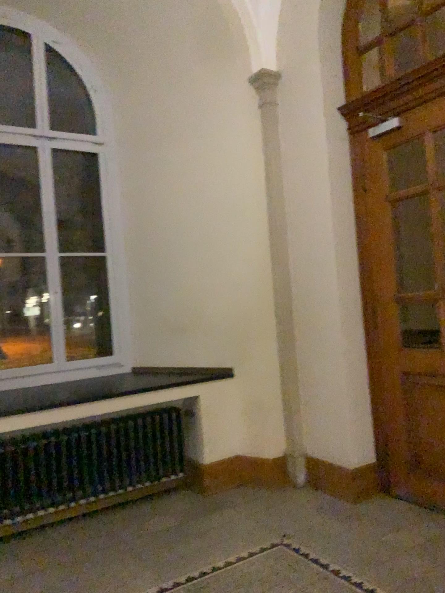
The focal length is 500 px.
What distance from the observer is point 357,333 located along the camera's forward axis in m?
3.69

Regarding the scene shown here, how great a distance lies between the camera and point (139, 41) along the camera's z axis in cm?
441

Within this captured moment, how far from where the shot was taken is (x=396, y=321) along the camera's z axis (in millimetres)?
3479

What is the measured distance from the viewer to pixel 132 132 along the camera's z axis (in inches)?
184

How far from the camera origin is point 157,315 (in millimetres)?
4547

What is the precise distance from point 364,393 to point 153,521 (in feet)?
5.73

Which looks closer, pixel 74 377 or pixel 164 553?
pixel 164 553

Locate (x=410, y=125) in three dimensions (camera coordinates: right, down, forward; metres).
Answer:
(1.26, -1.10, 3.32)

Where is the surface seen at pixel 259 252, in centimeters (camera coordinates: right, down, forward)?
(30, -30, 397)

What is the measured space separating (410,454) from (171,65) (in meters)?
3.66

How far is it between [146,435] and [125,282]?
5.02ft

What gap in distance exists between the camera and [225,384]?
4.03 metres

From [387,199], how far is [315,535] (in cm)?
226

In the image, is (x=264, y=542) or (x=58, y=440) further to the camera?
(x=58, y=440)

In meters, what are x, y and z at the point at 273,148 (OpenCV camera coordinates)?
(0.42, -1.16, 4.05)

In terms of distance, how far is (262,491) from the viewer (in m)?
3.77

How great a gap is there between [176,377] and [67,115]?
8.60ft

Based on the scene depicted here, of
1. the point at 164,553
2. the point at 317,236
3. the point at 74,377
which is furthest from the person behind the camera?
the point at 74,377

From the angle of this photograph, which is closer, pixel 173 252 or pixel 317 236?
pixel 317 236

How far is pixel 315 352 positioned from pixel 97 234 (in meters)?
2.31

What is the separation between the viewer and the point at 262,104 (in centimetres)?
403

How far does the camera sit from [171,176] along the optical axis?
444 cm

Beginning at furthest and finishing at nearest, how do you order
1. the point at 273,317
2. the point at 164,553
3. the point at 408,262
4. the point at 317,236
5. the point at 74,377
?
1. the point at 74,377
2. the point at 273,317
3. the point at 317,236
4. the point at 408,262
5. the point at 164,553
